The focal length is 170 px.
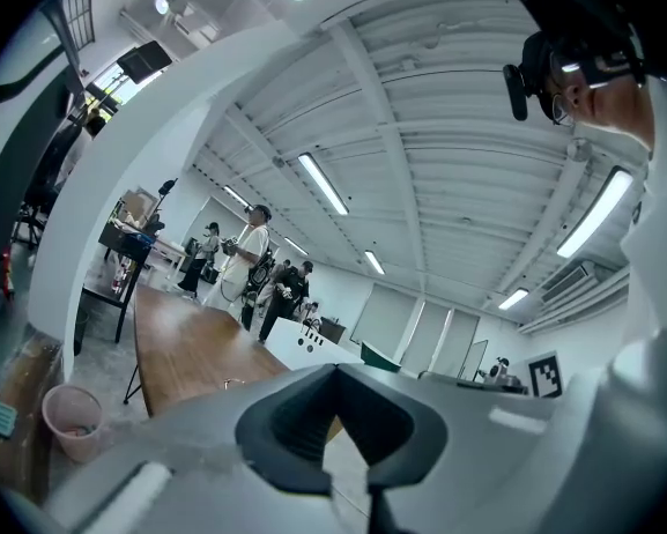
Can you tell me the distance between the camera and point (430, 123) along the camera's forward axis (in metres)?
1.156

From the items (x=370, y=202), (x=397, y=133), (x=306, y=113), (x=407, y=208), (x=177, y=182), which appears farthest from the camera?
(x=177, y=182)

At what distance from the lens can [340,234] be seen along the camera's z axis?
13.467 feet

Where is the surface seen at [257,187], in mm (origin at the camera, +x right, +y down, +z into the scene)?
(-1858, -1958, 3880)

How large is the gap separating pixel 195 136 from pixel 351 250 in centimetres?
428.9

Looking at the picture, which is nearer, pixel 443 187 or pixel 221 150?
pixel 443 187

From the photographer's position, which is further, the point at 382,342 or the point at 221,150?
the point at 382,342

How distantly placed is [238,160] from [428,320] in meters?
5.838

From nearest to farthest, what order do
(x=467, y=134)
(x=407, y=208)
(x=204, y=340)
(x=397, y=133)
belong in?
1. (x=204, y=340)
2. (x=467, y=134)
3. (x=397, y=133)
4. (x=407, y=208)

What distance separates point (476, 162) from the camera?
1.330m

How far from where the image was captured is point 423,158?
64.64 inches

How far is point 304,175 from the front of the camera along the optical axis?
280.7 cm

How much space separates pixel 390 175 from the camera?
209.0 cm

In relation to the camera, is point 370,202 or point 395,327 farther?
point 395,327

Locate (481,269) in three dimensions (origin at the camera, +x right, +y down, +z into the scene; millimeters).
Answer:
(2808, 32, 2747)

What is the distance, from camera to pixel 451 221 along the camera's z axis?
7.403 feet

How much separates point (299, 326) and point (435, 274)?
3.057 m

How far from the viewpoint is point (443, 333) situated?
3862 mm

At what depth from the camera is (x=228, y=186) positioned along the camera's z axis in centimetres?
380.6

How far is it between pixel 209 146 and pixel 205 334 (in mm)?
4186

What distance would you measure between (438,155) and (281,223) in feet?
13.576

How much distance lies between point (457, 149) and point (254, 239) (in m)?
2.167

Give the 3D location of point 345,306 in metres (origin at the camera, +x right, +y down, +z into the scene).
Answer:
(0.331, 1.135, 4.857)
